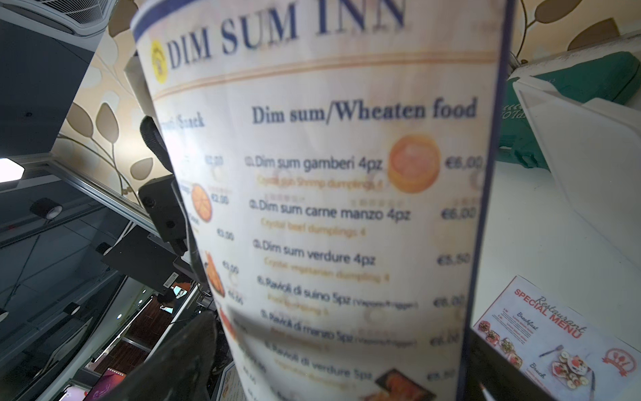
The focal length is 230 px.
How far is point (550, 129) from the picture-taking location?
244 mm

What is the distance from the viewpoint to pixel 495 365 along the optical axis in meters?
0.07

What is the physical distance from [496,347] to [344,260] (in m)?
0.40

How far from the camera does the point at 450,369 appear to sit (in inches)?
2.85

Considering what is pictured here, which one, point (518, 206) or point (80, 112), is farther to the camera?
point (80, 112)

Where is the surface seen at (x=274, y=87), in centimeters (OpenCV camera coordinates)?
(-1.1, -2.5, 5.3)

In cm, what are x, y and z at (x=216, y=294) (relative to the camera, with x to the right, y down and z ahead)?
(-4.2, 3.5, 9.4)

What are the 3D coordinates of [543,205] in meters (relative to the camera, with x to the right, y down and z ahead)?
(0.368, 0.008, 0.369)

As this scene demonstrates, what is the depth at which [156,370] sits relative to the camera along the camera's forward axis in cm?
6.9

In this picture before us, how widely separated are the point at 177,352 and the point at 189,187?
5.1 centimetres

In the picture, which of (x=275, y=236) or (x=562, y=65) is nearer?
(x=275, y=236)

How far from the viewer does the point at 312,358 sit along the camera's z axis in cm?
7.7

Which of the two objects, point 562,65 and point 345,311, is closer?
point 345,311

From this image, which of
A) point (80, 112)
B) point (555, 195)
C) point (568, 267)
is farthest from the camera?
point (80, 112)

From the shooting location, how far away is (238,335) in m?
0.09

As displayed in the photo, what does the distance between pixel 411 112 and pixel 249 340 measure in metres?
0.09

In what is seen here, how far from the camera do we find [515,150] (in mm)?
420

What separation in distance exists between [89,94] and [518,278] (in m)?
1.10

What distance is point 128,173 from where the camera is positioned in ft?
2.37

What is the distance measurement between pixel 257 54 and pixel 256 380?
10.8 cm

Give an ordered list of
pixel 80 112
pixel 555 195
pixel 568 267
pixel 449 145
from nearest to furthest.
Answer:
pixel 449 145 → pixel 568 267 → pixel 555 195 → pixel 80 112

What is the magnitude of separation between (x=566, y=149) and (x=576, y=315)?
0.19 meters

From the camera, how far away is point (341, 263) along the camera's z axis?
64 mm
